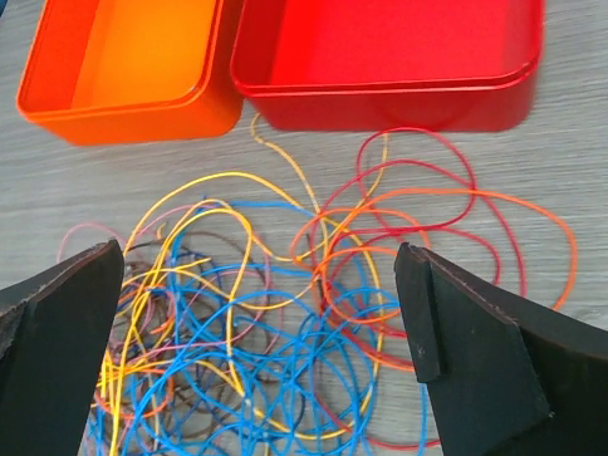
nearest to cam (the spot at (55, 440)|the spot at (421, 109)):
the spot at (55, 440)
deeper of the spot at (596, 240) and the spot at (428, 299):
the spot at (596, 240)
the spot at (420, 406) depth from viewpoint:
284 mm
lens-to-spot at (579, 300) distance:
272 mm
